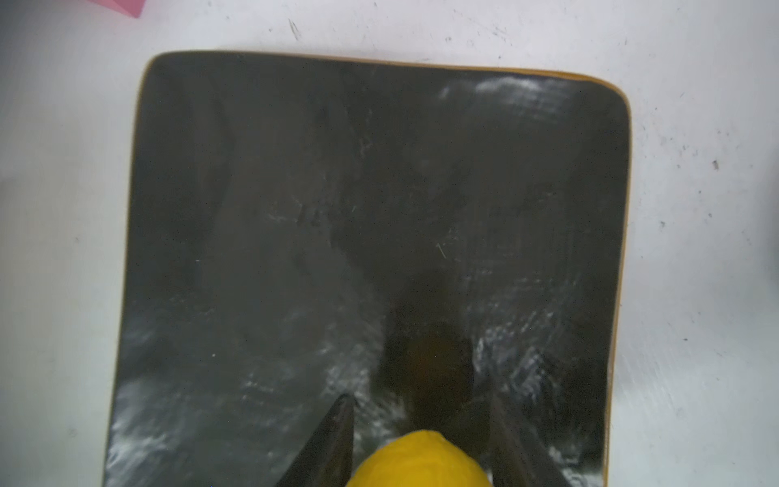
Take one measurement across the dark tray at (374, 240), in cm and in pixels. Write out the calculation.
Actual size ≈ 20.0 cm
Edges: (127, 266), (615, 298)
Size in the image = √((615 - 127)² + (298 - 266)²) = 489 px
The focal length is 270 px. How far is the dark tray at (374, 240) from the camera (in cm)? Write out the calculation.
Distance from the camera = focal length × actual size / size in the image = 270 × 20.0 / 489 = 11.0 cm
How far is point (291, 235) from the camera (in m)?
0.112
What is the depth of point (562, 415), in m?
0.105
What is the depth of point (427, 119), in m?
0.110
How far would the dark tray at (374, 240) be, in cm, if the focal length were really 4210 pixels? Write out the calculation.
Distance from the camera = focal length × actual size / size in the image = 4210 × 20.0 / 489 = 172.2 cm
